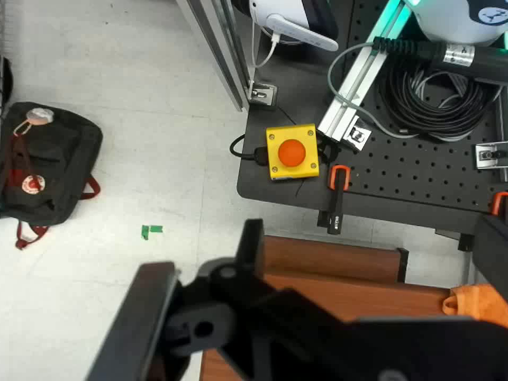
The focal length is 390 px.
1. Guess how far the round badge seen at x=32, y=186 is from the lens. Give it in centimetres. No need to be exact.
124 cm
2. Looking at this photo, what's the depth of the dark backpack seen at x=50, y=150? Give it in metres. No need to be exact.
1.22 m
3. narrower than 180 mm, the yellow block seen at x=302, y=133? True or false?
true
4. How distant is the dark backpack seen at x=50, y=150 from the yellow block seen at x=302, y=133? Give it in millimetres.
1020 mm
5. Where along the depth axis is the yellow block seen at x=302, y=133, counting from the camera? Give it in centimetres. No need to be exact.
57 cm
